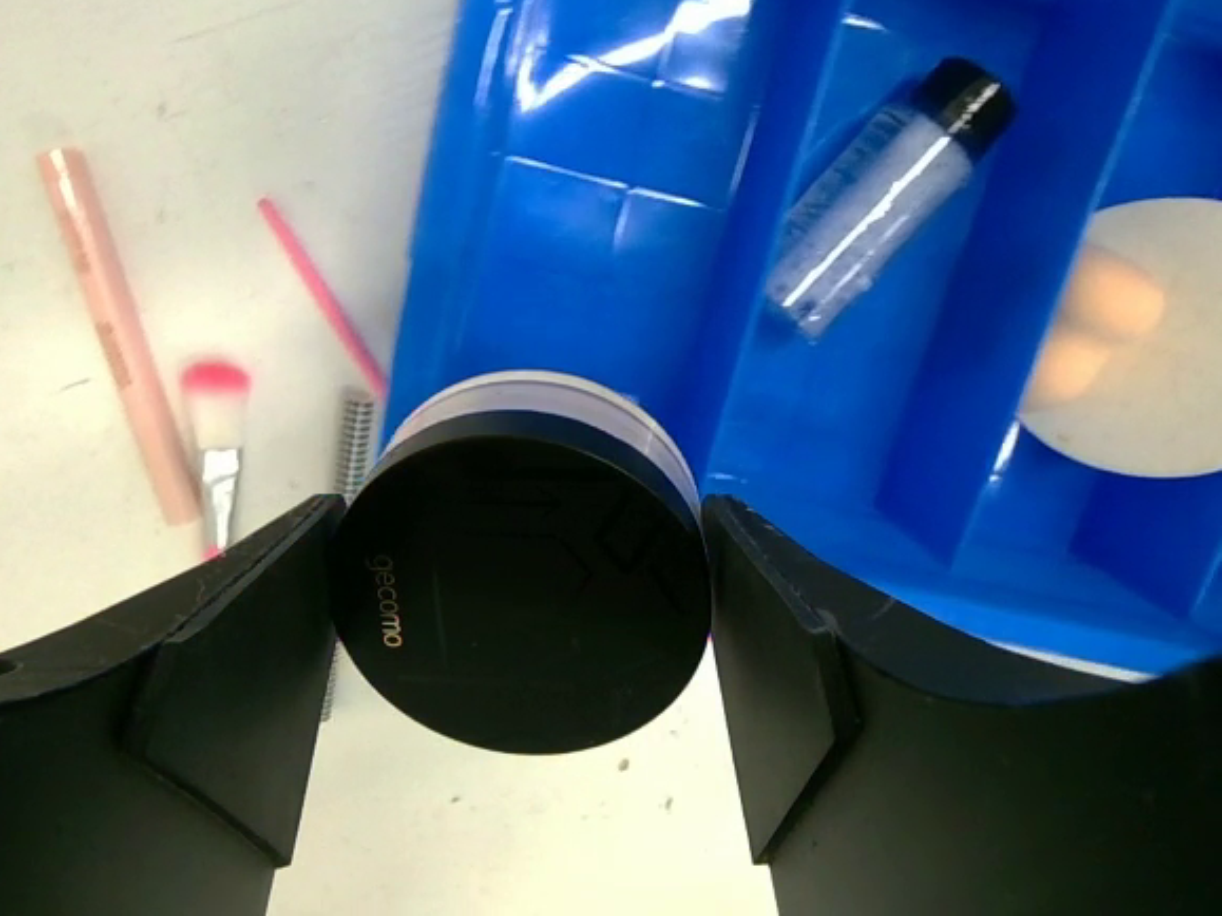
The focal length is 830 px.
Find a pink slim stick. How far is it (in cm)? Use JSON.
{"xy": [115, 323], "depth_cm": 27.5}
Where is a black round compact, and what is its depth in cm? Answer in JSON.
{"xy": [522, 600], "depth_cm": 12.7}
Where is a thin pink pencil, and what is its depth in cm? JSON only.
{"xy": [319, 294], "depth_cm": 28.1}
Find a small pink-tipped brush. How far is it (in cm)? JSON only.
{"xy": [216, 427], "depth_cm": 29.2}
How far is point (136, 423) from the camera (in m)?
0.288
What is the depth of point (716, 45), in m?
0.263
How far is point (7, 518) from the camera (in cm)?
29.8
